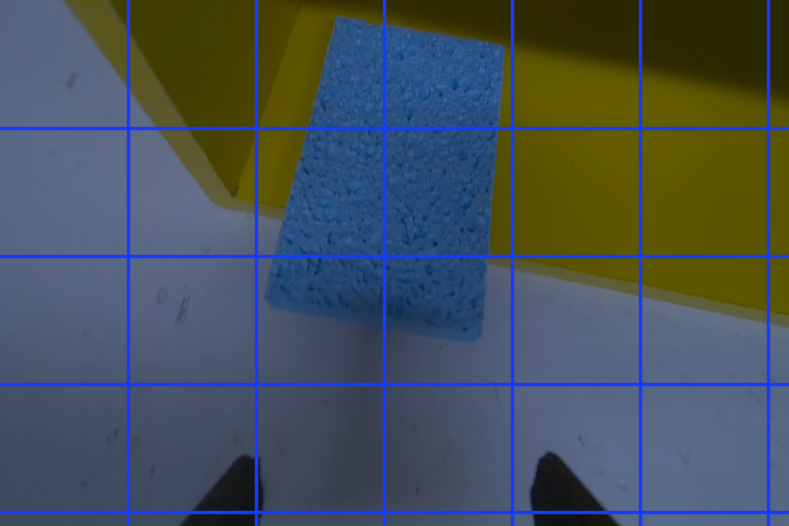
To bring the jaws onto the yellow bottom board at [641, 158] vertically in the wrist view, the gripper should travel 3.0 centimetres up.
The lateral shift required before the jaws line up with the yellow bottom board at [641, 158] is 11.1 centimetres to the right.
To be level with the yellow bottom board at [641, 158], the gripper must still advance 12.0 centimetres.
